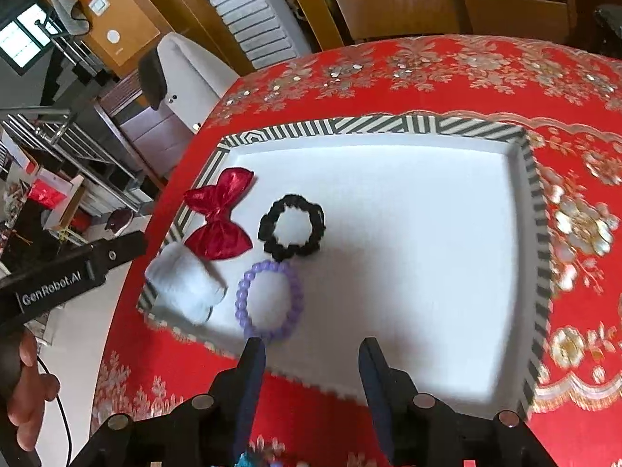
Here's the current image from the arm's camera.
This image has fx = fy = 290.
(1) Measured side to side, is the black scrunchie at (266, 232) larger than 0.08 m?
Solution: No
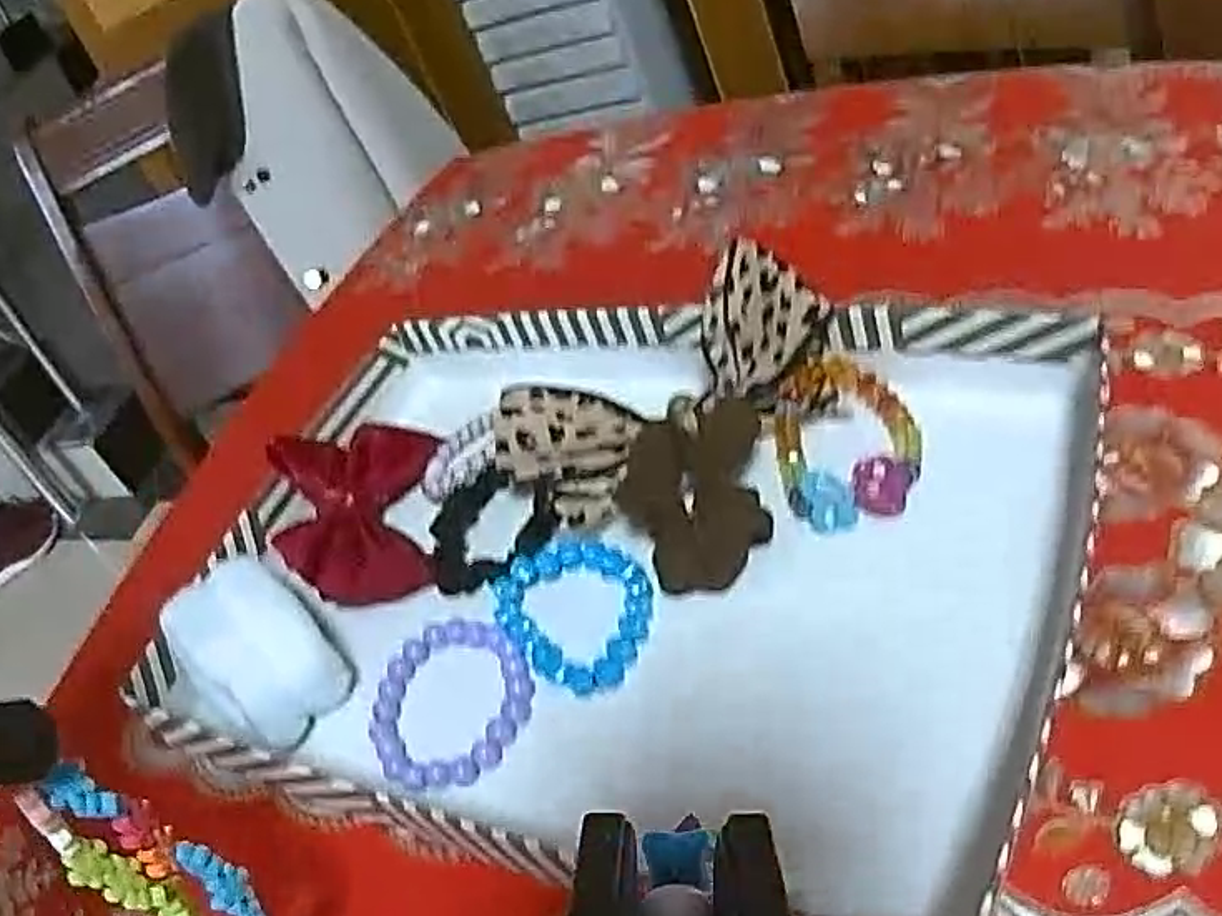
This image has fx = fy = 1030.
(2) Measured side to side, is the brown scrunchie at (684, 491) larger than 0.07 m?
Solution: No
